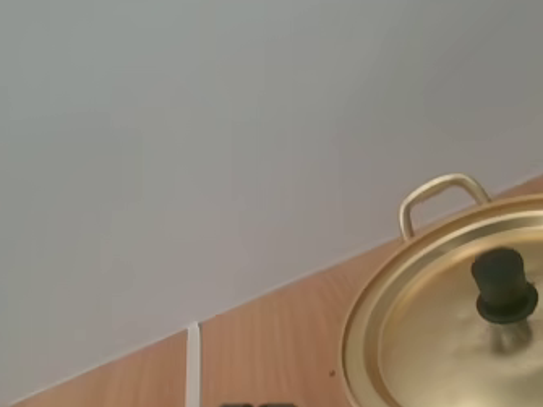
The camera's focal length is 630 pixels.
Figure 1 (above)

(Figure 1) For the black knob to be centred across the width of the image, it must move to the left.
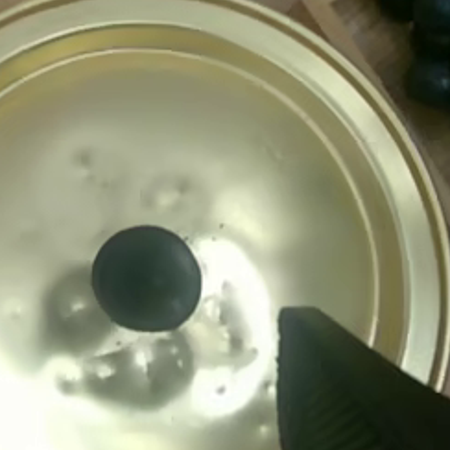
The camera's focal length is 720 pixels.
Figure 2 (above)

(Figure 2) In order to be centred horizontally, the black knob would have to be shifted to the right.
